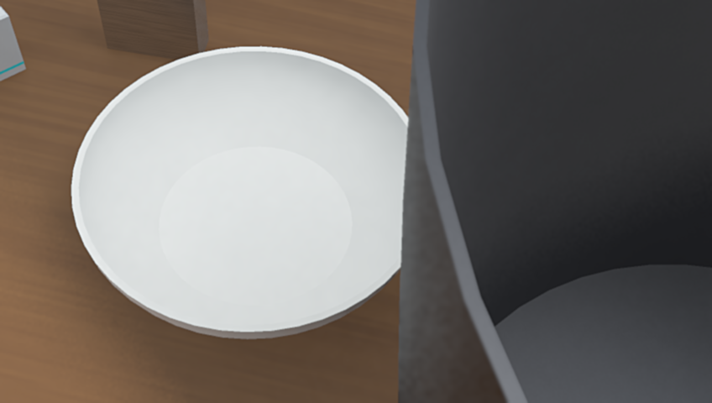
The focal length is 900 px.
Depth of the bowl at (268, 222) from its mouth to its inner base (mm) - 29 millimeters
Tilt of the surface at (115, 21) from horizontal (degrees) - 90 degrees
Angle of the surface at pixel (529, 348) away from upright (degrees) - 90 degrees
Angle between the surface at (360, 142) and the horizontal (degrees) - 44 degrees
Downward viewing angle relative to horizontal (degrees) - 54 degrees
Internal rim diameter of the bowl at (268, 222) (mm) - 116 millimeters
